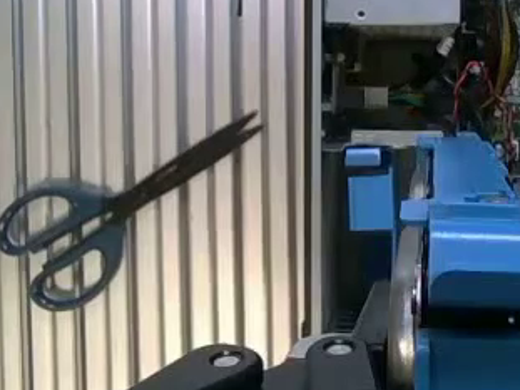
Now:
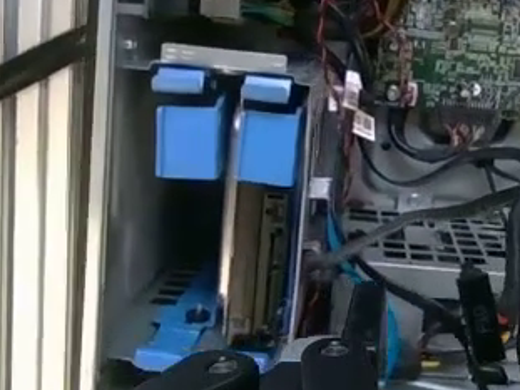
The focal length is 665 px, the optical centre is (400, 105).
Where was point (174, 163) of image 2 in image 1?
[361, 219]
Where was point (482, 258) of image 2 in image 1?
out of view
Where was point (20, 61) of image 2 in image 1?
[194, 152]
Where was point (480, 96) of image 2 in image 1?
out of view
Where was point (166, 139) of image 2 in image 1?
[355, 202]
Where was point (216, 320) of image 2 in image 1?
hidden
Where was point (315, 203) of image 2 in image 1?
hidden
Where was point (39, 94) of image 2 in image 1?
[208, 178]
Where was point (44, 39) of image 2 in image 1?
[210, 133]
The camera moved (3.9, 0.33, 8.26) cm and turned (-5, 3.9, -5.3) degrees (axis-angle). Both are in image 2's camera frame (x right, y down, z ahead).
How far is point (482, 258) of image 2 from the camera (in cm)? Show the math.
Same point in image 1: out of view, so can't triangulate
Estimated depth ≈ 32.8 cm
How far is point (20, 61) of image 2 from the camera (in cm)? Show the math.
Same point in image 1: (194, 152)
Lens distortion: small
Corrected for the turn = (194, 152) rotated by (5, -3.9, 5.3) degrees = (143, 73)
Disparity in x = 143 − 20 = 123 px
Pixels from centre = 143 − 400 = -257 px
Depth = (focal length × move right − pixels from centre × move ahead) ÷ disparity = (665 × 3.9 − (-257) × 8.26) ÷ 123 = (2593.5 − (-2122.82)) ÷ 123 = 4716.32 ÷ 123 = 38.3 cm
